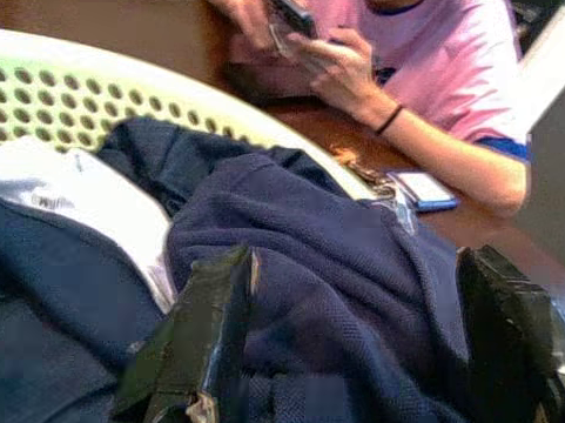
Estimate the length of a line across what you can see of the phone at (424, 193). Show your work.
Real size ≈ 6.7 cm
Edges: (398, 172), (444, 210)
Size in pixels = √((444 − 398)² + (210 − 172)²) = 60 px
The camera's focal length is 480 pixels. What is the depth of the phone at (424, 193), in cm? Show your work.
Depth = focal length × real size / size in pixels = 480 × 6.7 / 60 = 53.6 cm
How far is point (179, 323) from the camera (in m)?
0.079
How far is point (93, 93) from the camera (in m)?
0.251
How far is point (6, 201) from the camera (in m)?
0.186
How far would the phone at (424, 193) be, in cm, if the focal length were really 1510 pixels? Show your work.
Depth = focal length × real size / size in pixels = 1510 × 6.7 / 60 = 168.6 cm
